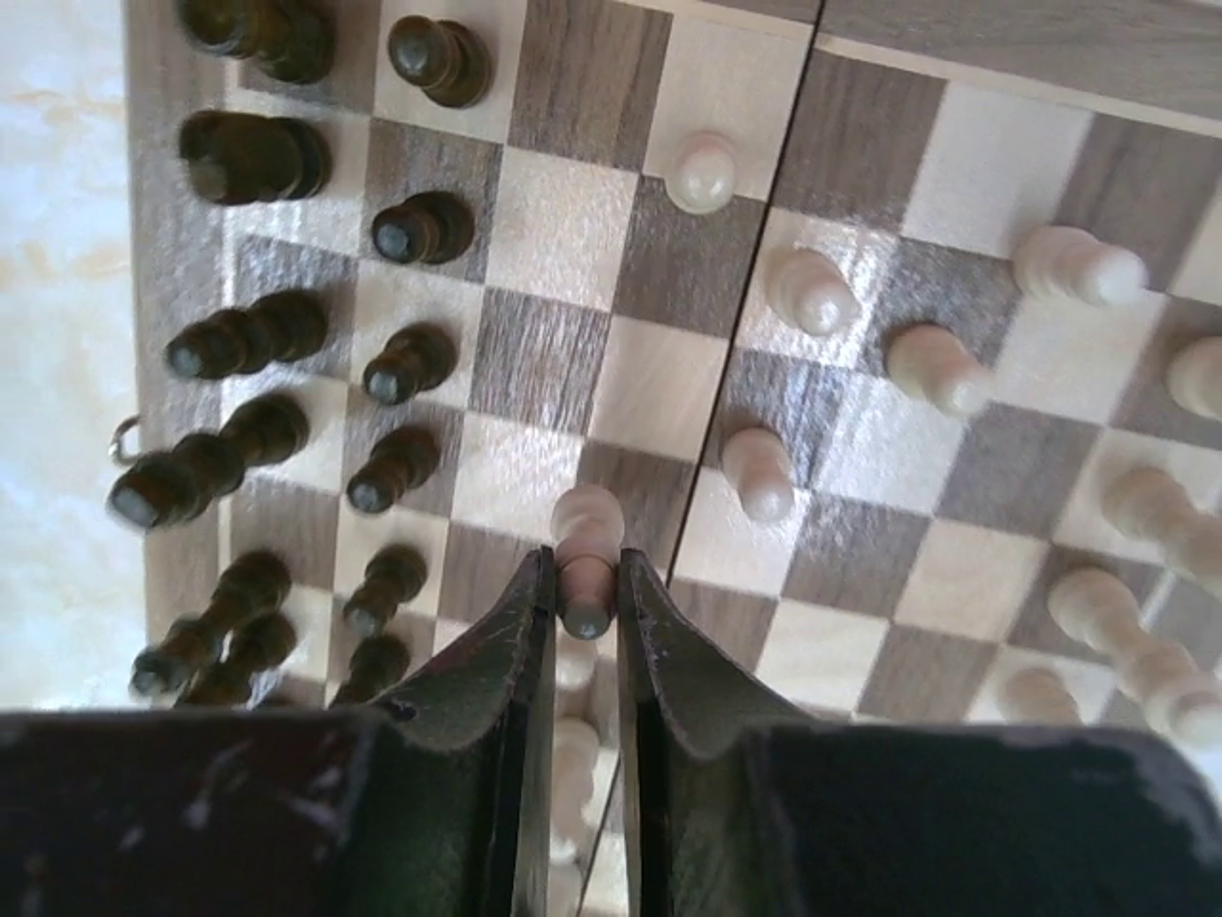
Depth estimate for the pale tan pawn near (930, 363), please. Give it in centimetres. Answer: 15.2 centimetres.
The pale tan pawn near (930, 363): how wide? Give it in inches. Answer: 0.5 inches.
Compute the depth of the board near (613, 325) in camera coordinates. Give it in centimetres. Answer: 17.2 centimetres.
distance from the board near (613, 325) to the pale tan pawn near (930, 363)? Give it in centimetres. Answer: 6.8 centimetres.
